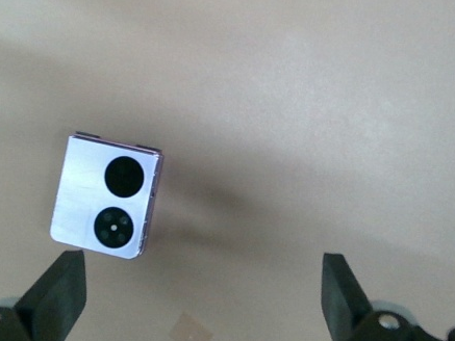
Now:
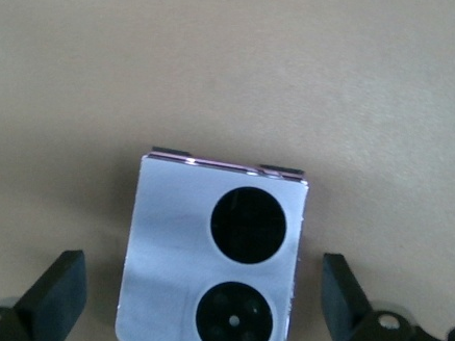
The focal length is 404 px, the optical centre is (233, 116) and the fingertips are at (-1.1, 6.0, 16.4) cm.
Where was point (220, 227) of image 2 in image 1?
[109, 177]
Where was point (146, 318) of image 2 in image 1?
[67, 225]
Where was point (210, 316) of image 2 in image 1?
[101, 225]
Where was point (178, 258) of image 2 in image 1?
[86, 193]
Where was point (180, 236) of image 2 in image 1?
[88, 181]
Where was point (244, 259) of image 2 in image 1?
[120, 195]
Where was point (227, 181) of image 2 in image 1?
[114, 152]
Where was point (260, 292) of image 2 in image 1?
[128, 213]
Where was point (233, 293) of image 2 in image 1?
[114, 213]
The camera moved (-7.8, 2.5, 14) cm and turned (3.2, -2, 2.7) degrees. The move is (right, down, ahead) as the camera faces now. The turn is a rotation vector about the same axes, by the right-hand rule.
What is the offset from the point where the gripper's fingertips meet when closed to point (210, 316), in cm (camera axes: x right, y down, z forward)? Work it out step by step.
In image 1: (101, 225)
Lens distortion: small
With the camera's turn undone = (101, 225) rotated by (-3.2, 2, -2.7) degrees = (120, 254)
Shift in x = 120 − 210 = -90 px
Pixels from centre = 120 − 233 = -113 px
Depth = (focal length × move right − pixels from centre × move ahead) ÷ shift = (404 × (-7.8) − (-113) × 14) ÷ (-90) = (-3151.2 − (-1582)) ÷ (-90) = -1569.2 ÷ (-90) = 17.4 cm
Right of the camera = (x − centre x) × depth ÷ focal length = (210 − 233) × 17.4 ÷ 404 = -1.0 cm
Down from the camera = (y − centre y) × depth ÷ focal length = (316 − 116) × 17.4 ÷ 404 = 8.6 cm
From the fingertips = (right, down, depth) − fingertips = (-1.0, 8.6, 17.4) − (-1.1, 6.0, 16.4) = (0.1, 2.6, 1.0) cm
Between the fingers? no
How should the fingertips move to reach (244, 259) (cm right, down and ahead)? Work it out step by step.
In image 1: (120, 195)
Lens distortion: small
With the camera's turn undone = (120, 195) rotated by (-3.2, 2, -2.7) degrees = (138, 223)
Shift in x = 138 − 244 = -106 px
Pixels from centre = 138 − 233 = -95 px
Depth = (focal length × move right − pixels from centre × move ahead) ÷ shift = (404 × (-7.8) − (-95) × 14) ÷ (-106) = (-3151.2 − (-1330)) ÷ (-106) = -1821.2 ÷ (-106) = 17.2 cm
Right of the camera = (x − centre x) × depth ÷ focal length = (244 − 233) × 17.2 ÷ 404 = 0.5 cm
Down from the camera = (y − centre y) × depth ÷ focal length = (259 − 116) × 17.2 ÷ 404 = 6.1 cm
From the fingertips = (right, down, depth) − fingertips = (0.5, 6.1, 17.2) − (-1.1, 6.0, 16.4) = (1.6, 0.1, 0.8) cm
Between the fingers? maybe
